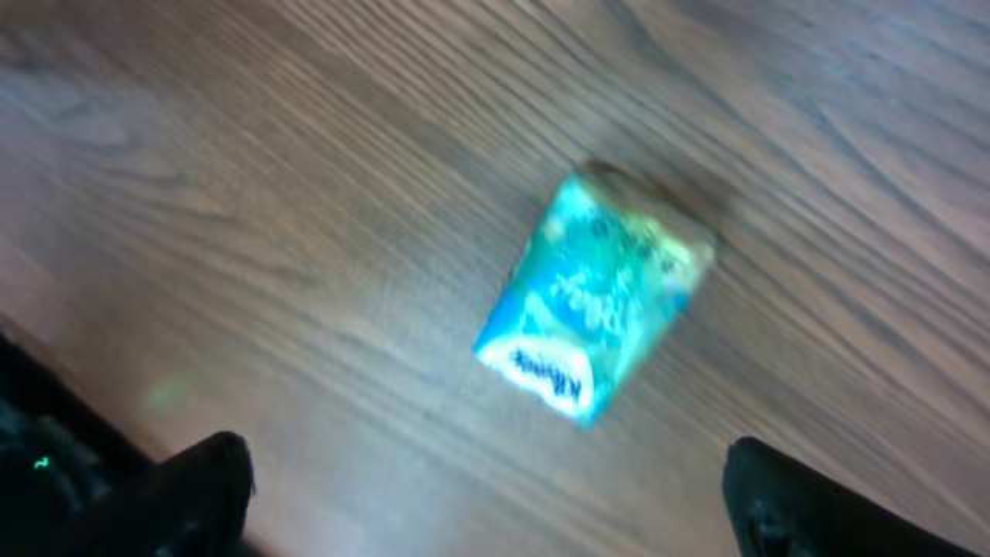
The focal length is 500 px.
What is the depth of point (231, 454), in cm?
8.9
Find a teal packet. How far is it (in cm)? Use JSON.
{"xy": [616, 260], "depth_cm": 14.6}
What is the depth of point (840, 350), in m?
0.159
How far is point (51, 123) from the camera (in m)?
0.252
